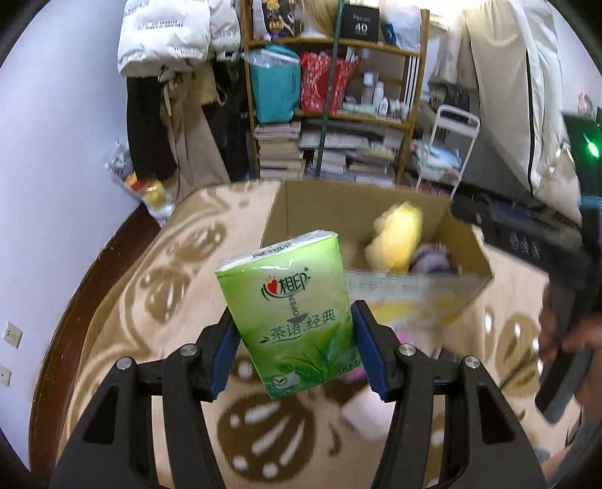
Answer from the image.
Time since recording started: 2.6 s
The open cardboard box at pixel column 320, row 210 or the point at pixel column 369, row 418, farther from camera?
the open cardboard box
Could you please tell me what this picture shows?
A black gripper is holding a green pack over a bed with a patterned beige cover, with an open cardboard box behind it.
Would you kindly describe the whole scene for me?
This is a room with a bed covered in a beige and brown patterned blanket, where an open box holds a yellow item and a dark purplish one. In front, a black gripper holds up a green pack, and a hand grips a black device on the right. Behind the bed are hanging clothes, a shelf full of bags, bottles and stacked papers, and a small white rack.
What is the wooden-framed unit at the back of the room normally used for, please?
Storing things on shelves
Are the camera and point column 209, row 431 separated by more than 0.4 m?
nope
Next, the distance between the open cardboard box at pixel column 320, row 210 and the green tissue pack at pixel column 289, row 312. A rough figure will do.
0.23 m
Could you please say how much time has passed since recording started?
2.6 s
